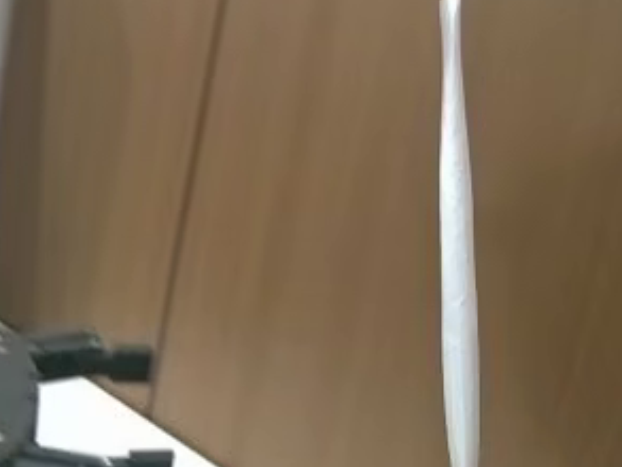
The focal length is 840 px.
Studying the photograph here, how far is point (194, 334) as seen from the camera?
0.724 m

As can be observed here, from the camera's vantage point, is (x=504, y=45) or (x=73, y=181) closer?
(x=504, y=45)

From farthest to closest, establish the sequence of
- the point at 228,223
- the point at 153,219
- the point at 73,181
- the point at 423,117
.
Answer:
the point at 73,181 → the point at 153,219 → the point at 228,223 → the point at 423,117

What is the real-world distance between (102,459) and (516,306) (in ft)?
0.889

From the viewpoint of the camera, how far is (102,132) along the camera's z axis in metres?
0.823

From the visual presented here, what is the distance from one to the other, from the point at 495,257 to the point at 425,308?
0.213 ft

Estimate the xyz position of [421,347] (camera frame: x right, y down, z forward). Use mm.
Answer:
(74, 76, 552)

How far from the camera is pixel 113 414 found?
739 millimetres

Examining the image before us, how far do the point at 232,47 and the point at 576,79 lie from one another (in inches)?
12.21

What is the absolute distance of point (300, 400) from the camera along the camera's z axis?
2.073 feet

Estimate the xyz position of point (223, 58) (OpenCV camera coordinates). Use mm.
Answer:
(-68, -140, 703)

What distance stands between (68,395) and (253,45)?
0.348m

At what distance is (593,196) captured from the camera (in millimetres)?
469

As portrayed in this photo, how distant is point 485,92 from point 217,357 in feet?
1.052

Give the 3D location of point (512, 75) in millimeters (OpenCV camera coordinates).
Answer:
(124, -97, 510)

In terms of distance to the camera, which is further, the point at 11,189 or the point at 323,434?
the point at 11,189

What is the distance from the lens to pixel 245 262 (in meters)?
0.681

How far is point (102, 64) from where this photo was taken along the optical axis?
0.824m

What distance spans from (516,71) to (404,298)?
0.166 m

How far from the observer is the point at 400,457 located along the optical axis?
0.561 meters

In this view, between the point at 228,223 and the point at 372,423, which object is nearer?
the point at 372,423

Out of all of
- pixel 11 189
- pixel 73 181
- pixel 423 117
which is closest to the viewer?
pixel 423 117

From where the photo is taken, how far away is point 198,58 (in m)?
0.725
